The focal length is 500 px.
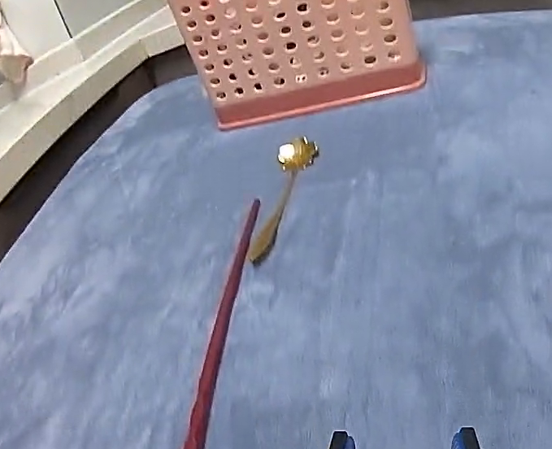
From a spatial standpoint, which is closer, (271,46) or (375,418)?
(375,418)

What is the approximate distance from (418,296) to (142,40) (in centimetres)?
76.3

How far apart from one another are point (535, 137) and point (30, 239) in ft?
1.475

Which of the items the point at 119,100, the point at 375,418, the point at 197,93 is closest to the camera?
the point at 375,418

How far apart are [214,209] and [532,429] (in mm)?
255

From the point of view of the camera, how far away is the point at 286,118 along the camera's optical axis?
16.86 inches

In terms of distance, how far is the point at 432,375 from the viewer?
0.612 ft

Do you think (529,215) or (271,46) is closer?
(529,215)

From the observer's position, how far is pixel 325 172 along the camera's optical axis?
0.335 metres

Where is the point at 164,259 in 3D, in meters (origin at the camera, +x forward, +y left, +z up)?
(0.329, 0.074, -0.020)

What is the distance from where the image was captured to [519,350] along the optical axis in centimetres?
17.8

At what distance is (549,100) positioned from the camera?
1.040ft

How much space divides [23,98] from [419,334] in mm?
963

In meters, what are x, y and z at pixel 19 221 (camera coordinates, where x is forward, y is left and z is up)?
(0.578, 0.326, 0.019)

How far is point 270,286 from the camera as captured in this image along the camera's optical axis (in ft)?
0.870

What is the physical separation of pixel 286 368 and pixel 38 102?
0.711m

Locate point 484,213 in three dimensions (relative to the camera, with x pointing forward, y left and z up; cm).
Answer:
(24.7, -10.8, 0.8)

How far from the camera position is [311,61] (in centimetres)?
39.2

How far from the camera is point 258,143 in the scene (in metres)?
0.408

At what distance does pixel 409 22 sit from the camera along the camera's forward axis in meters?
0.365

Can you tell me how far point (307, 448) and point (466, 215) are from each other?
0.478 feet

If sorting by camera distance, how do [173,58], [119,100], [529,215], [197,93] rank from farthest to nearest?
1. [173,58]
2. [119,100]
3. [197,93]
4. [529,215]

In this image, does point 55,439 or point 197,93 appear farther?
point 197,93
